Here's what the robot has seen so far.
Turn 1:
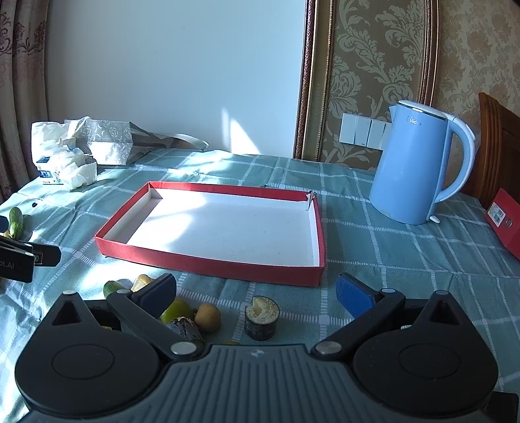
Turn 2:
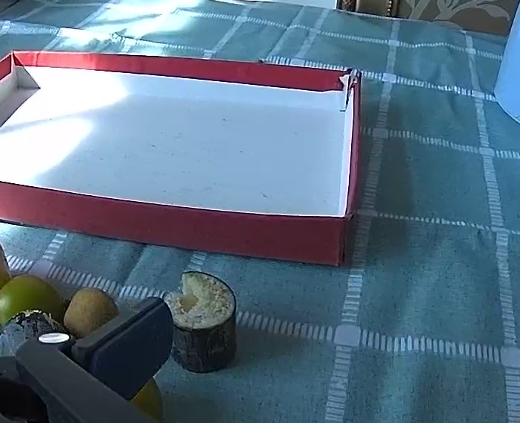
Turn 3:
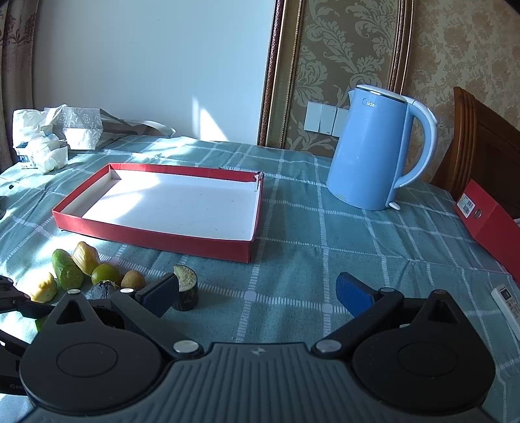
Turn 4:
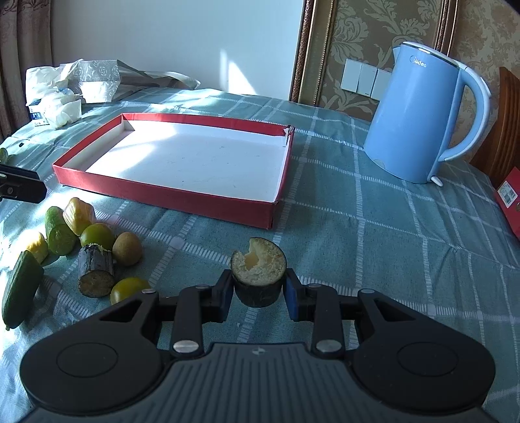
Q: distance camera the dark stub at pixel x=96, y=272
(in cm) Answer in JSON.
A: {"result_cm": 16.0}
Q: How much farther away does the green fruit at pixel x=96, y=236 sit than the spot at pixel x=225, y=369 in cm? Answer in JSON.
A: {"result_cm": 13.7}
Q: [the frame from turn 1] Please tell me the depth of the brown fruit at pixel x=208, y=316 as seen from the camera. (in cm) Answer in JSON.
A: {"result_cm": 22.8}
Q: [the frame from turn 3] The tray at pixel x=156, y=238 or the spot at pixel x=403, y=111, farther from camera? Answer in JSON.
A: {"result": "spot at pixel x=403, y=111"}
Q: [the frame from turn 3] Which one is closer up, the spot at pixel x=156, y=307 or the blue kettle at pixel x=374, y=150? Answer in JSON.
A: {"result": "spot at pixel x=156, y=307"}
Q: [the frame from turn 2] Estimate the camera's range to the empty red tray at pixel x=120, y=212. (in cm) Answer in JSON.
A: {"result_cm": 31.1}
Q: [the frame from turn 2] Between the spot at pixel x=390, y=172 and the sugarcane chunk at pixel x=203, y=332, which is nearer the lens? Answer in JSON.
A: {"result": "sugarcane chunk at pixel x=203, y=332"}
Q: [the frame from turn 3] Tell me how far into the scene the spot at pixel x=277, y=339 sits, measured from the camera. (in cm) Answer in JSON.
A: {"result_cm": 21.7}
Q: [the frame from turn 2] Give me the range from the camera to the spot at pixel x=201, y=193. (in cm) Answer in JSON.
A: {"result_cm": 36.6}
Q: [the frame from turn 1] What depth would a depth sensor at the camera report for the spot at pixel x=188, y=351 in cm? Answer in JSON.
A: {"result_cm": 5.4}
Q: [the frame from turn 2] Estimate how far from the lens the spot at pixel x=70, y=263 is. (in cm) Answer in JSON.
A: {"result_cm": 31.5}
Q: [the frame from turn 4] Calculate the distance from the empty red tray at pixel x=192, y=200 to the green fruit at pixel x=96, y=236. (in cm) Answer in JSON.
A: {"result_cm": 10.1}
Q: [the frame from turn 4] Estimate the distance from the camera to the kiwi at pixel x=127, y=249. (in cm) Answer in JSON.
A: {"result_cm": 18.9}
